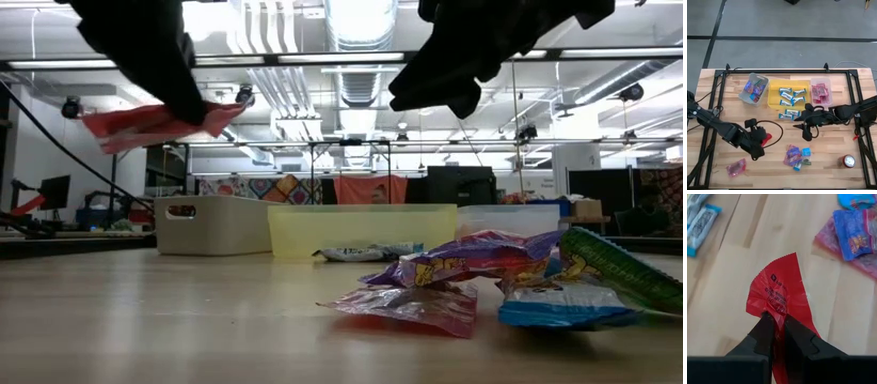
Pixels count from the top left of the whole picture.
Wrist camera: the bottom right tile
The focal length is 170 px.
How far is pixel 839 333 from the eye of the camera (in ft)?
0.721

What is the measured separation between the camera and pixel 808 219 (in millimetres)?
264

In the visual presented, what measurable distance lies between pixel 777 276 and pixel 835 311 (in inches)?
5.78

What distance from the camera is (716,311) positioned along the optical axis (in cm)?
21.9

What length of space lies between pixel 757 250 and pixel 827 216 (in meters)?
0.117

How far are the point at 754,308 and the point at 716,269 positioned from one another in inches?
6.15

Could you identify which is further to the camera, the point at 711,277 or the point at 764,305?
the point at 711,277

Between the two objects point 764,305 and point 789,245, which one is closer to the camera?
point 764,305

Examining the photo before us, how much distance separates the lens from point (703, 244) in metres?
0.245

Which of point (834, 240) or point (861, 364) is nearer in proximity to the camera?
point (861, 364)

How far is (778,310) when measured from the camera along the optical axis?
0.332 feet

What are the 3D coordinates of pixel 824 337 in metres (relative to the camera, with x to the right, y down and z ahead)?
(0.051, 0.060, 0.217)

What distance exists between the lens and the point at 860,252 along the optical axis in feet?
0.780

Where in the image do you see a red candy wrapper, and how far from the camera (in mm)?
(781, 297), 103 mm

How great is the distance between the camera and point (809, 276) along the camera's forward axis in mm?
239

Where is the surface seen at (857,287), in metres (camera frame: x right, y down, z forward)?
(0.098, -0.002, 0.238)

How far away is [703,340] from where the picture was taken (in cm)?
20.8

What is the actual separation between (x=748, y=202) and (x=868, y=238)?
0.600 feet
